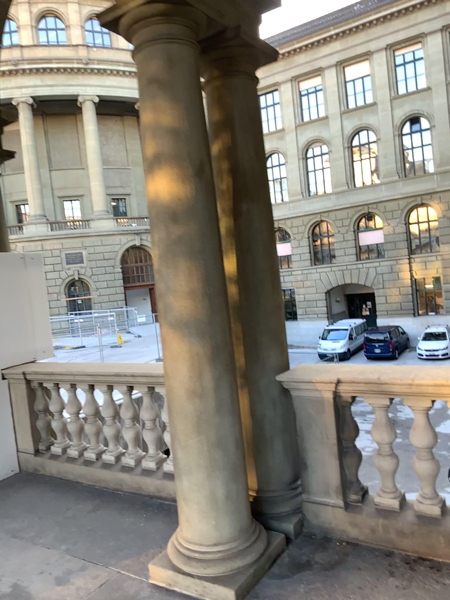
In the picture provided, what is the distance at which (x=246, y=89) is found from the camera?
10.5 feet

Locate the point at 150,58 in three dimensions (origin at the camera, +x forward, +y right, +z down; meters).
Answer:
(2.62, -0.39, -1.24)

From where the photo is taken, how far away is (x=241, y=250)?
321 cm

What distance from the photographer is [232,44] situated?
3018 mm

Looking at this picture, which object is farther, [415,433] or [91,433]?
[91,433]

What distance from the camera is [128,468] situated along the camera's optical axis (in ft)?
13.3

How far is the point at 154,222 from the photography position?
8.78 ft

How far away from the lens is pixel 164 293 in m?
2.67

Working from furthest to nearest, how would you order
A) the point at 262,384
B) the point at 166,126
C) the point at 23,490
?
the point at 23,490, the point at 262,384, the point at 166,126

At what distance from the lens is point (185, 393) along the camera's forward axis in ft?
8.71

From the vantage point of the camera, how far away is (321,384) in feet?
9.71

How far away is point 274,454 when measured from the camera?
3.20 metres

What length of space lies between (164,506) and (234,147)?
101 inches

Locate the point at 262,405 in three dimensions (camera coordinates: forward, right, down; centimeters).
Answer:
(320, 25, 72)

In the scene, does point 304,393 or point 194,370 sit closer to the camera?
point 194,370

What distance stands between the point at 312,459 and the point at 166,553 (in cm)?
101

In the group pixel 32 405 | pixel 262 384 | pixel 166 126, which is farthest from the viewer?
pixel 32 405

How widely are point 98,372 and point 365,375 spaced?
7.43 feet

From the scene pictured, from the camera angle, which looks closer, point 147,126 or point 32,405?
point 147,126

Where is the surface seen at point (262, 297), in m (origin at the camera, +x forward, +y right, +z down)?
(3.19, 0.25, 0.03)

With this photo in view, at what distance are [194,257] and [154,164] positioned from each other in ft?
1.79

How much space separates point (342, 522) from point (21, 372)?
10.3 feet

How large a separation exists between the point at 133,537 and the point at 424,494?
1827 mm
